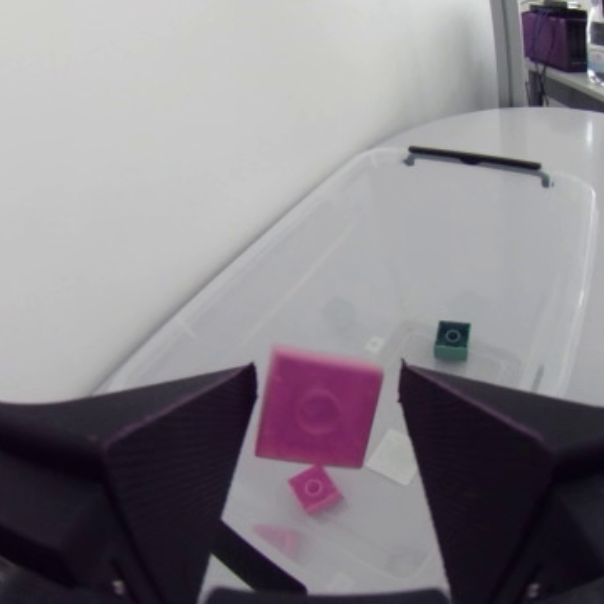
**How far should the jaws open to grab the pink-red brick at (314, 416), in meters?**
around 0.030 meters

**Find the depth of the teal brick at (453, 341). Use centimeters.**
around 33.0 centimeters

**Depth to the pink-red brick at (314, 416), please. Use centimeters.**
around 9.8 centimeters

